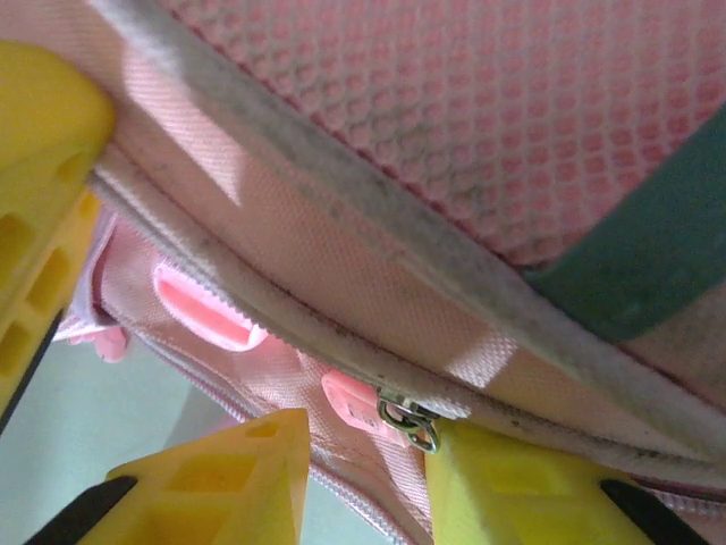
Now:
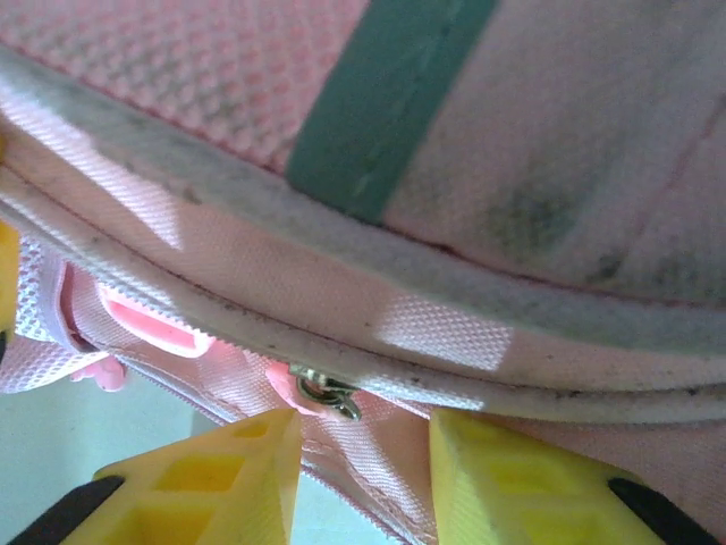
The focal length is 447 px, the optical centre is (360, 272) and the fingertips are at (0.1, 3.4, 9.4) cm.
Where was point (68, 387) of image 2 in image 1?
[61, 351]
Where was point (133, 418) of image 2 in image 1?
[126, 393]
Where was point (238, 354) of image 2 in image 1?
[292, 356]
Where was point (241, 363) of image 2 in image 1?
[293, 366]
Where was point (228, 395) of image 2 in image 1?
[269, 394]
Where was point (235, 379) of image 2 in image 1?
[282, 380]
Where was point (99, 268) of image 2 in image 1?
[201, 270]
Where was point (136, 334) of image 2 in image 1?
[176, 316]
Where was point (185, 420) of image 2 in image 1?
[180, 401]
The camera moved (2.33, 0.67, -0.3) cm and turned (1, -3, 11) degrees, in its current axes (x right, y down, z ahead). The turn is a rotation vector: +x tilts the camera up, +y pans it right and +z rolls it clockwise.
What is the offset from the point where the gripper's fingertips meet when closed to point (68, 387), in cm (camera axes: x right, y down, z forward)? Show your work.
Same point in image 1: (61, 351)
Lens distortion: small
Without the rotation = (61, 351) rotated by (-1, 3, -11) degrees = (113, 408)
Shift in x = 113 - 68 = 45 px
Pixels from centre = 113 - 360 = -247 px
Depth = (focal length × move right - pixels from centre × move ahead) / shift = (447 × 2.33 - (-247) × (-0.3)) / 45 = (1041.51 - 74.1) / 45 = 967.41 / 45 = 21.5 cm
Right of the camera ≈ -14.2 cm
Down from the camera ≈ 5.6 cm
From the fingertips = (right, down, depth) - fingertips = (-14.2, 5.6, 21.5) - (0.1, 3.4, 9.4) = (-14.3, 2.2, 12.1) cm
Between the fingers? no
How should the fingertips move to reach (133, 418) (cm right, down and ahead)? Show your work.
Same point in image 1: (126, 393)
Lens distortion: small
Without the rotation = (126, 393) rotated by (-1, 3, -11) degrees = (181, 438)
Shift in x = 181 - 133 = 48 px
Pixels from centre = 181 - 360 = -179 px
Depth = (focal length × move right - pixels from centre × move ahead) / shift = (447 × 2.33 - (-179) × (-0.3)) / 48 = (1041.51 - 53.7) / 48 = 987.81 / 48 = 20.6 cm
Right of the camera = (x - centre x) × depth / focal length = (133 - 360) × 20.6 / 447 = -10.5 cm
Down from the camera = (y - centre y) × depth / focal length = (418 - 272) × 20.6 / 447 = 6.7 cm
From the fingertips = (right, down, depth) - fingertips = (-10.5, 6.7, 20.6) - (0.1, 3.4, 9.4) = (-10.6, 3.3, 11.2) cm
Between the fingers? no
